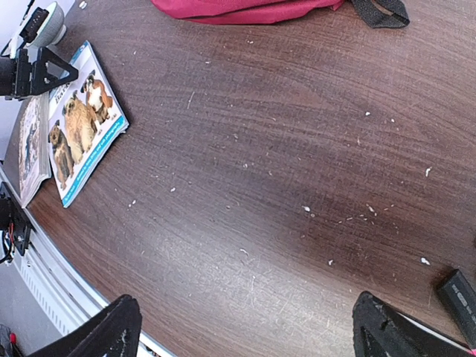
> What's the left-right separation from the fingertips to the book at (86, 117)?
Left by 20.0 centimetres
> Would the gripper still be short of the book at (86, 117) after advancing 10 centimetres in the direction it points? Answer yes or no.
Yes
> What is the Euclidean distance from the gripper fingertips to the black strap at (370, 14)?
Roughly 25.9 centimetres
